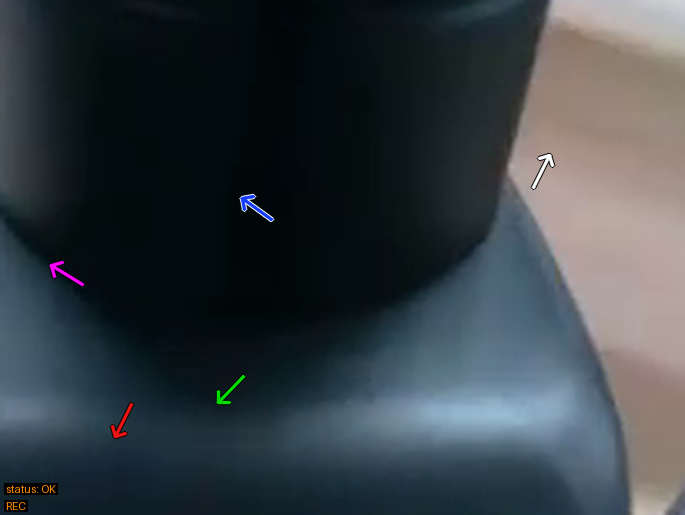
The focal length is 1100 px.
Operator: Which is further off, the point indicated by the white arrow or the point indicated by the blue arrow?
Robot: the point indicated by the white arrow
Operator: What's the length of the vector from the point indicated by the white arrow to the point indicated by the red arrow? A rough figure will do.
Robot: 51 cm
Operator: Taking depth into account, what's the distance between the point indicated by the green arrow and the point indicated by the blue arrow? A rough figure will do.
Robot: 1 cm
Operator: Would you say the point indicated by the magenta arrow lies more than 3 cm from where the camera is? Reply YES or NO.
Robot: YES
